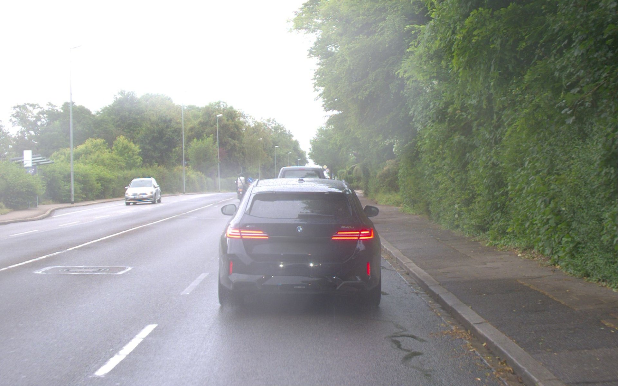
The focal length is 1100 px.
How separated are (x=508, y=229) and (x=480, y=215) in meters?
2.26

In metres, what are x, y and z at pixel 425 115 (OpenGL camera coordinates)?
(3.06, 1.89, -28.42)

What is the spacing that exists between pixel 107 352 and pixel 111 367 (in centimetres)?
73

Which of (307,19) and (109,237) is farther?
(307,19)

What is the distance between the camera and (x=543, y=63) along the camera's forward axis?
14.7 metres

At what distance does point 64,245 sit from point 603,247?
13.5 m

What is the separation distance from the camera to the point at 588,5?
11462 mm

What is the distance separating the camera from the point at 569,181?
1446 centimetres

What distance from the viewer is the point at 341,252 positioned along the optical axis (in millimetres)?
11675

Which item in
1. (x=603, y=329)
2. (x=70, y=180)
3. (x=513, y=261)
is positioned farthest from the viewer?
(x=70, y=180)

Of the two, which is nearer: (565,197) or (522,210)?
(565,197)

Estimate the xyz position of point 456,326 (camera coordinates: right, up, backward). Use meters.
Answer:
(1.54, -1.41, -11.36)

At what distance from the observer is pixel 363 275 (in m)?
11.7

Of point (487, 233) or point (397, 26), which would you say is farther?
point (397, 26)

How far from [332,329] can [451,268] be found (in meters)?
6.14

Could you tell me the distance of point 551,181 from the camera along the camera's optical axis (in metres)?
15.5

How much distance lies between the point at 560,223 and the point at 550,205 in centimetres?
70

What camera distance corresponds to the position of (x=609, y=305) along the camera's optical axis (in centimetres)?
1193

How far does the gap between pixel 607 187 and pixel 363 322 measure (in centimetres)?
331

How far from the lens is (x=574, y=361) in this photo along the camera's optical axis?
27.6 feet

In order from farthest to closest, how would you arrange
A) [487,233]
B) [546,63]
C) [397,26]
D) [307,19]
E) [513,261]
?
[307,19]
[397,26]
[487,233]
[513,261]
[546,63]

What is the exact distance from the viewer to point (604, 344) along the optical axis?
932 cm

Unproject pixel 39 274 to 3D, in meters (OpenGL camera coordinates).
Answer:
(-4.08, -1.29, -16.82)
